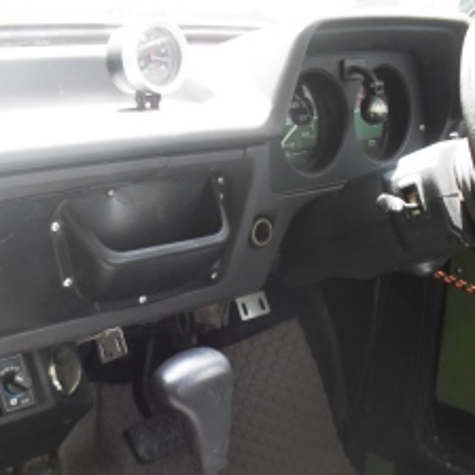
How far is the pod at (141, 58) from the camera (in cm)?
93.0
